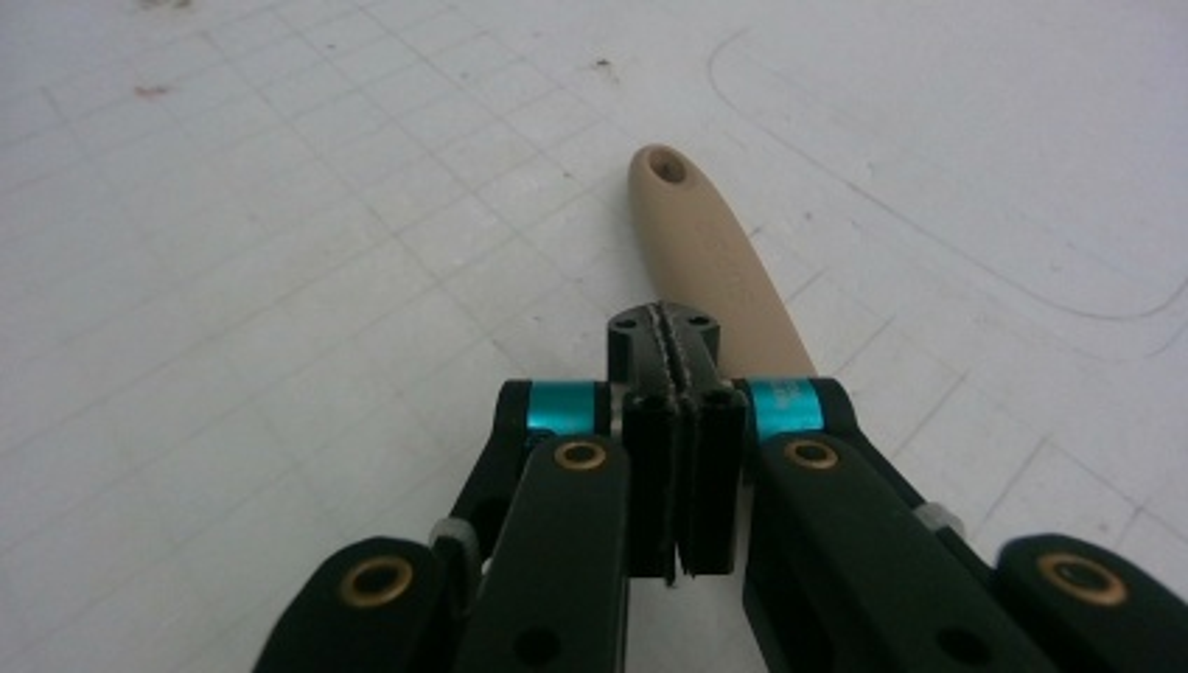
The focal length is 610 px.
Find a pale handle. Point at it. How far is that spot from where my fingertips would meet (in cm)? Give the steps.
Where the fingertips would meet: at (642, 371), depth ≈ 11.2 cm
Pale handle: at (707, 270), depth ≈ 11.7 cm
Forward = object depth - fingertip depth = 11.7 - 11.2 = 0.5 cm
Right of the fingertips ≈ 1.3 cm
Down from the fingertips ≈ -1.9 cm
Total distance = sqrt(forward^2 + right^2 + down^2) = sqrt(0.5^2 + 1.3^2 + (-1.9)^2) = 2.4 cm
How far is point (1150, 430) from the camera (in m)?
0.128
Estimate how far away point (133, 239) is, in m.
0.150
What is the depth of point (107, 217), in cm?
15.4
